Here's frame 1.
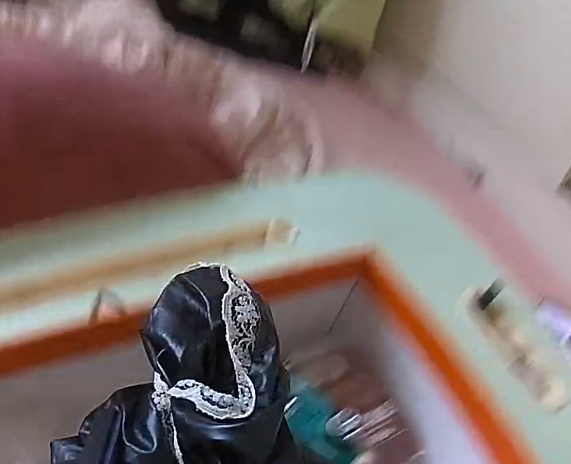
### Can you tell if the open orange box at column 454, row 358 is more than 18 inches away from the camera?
no

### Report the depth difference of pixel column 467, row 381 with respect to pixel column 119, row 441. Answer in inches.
approx. 3.5 inches

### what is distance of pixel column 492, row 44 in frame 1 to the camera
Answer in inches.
approx. 32.5 inches

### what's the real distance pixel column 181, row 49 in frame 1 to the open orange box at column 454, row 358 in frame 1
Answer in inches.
approx. 23.6 inches

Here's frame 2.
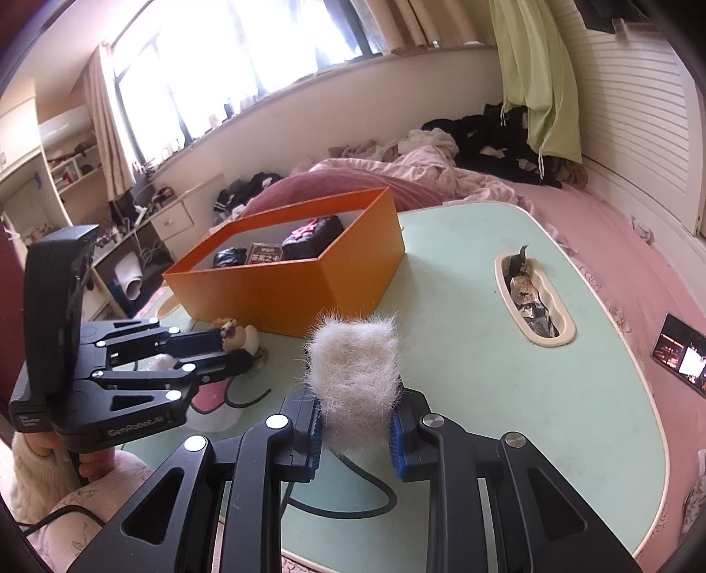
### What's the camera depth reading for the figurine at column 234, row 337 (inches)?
approx. 6.9 inches

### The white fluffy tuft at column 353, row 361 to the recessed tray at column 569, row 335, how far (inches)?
approx. 5.3 inches

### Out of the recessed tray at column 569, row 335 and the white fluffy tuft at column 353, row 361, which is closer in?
the white fluffy tuft

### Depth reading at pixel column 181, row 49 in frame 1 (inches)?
approx. 25.6 inches

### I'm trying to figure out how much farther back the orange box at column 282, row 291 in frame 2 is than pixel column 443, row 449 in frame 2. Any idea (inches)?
approx. 4.2 inches

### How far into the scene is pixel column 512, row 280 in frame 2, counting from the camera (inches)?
approx. 7.5 inches

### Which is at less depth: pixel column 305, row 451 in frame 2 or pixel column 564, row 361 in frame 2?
pixel column 305, row 451 in frame 2

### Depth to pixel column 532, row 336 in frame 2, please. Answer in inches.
approx. 5.4 inches

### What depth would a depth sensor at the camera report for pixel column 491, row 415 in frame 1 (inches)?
approx. 6.7 inches

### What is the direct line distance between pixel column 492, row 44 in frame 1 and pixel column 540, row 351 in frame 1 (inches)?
approx. 28.3 inches

